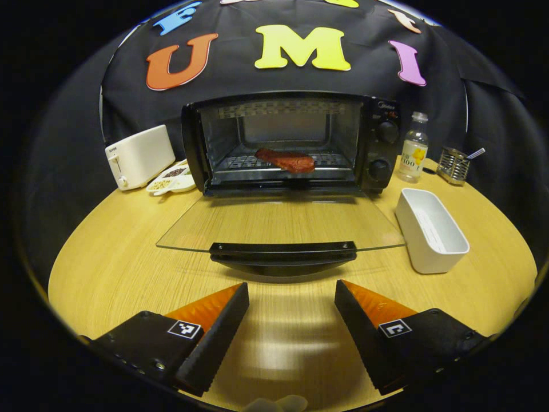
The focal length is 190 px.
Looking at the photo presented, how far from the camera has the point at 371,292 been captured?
0.350 ft

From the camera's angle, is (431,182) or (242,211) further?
(431,182)

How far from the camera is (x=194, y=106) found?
210 millimetres

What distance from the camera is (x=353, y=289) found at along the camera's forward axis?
117 mm

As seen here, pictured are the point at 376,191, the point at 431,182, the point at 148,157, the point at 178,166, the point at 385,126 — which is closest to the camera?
the point at 385,126

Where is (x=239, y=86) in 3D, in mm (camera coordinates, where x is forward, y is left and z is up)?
(470, 129, 444)

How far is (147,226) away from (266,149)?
0.847ft

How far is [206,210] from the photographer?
28.8 cm

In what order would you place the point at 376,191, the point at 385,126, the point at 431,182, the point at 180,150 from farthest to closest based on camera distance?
1. the point at 180,150
2. the point at 431,182
3. the point at 376,191
4. the point at 385,126

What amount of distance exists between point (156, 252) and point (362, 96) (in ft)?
1.22

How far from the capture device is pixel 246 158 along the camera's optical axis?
1.129 feet

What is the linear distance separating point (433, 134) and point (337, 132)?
60.3 cm

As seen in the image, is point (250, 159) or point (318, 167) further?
point (250, 159)

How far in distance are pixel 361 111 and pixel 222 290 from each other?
28.8 centimetres

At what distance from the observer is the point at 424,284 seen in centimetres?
13.1

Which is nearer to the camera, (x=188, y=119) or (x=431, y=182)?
(x=188, y=119)

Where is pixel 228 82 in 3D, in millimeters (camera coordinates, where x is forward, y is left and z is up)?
(457, 167, 461)

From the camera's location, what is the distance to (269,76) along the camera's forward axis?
456 mm

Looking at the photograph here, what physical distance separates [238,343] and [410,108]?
87.6cm

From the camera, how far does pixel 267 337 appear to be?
0.12 metres

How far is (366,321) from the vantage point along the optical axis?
0.07 metres

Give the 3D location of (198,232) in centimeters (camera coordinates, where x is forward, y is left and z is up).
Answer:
(24.3, 11.0, -4.1)

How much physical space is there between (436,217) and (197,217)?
37.0 cm
